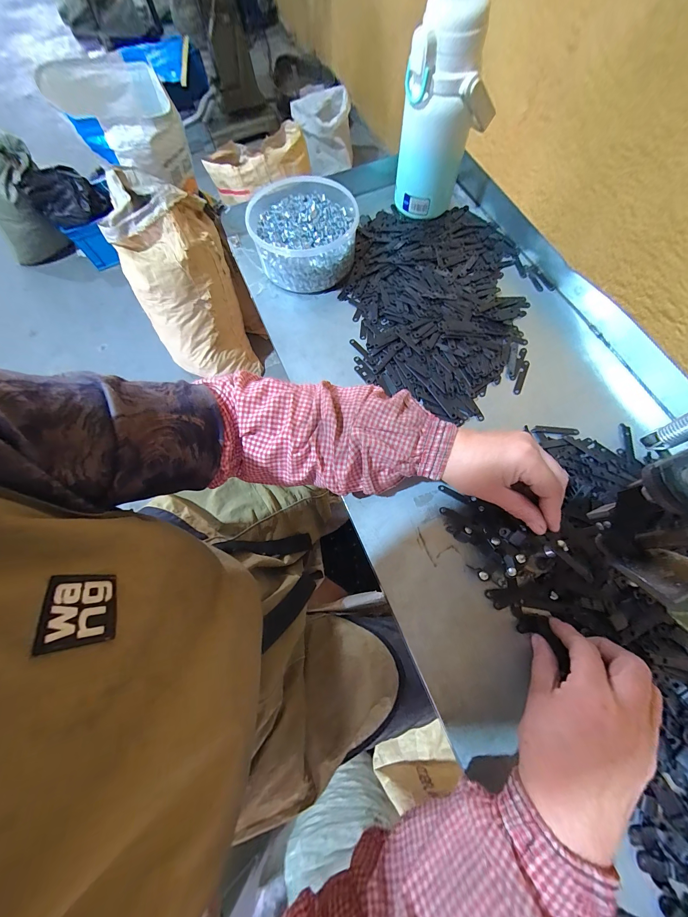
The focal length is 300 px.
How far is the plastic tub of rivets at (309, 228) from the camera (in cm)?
44.3
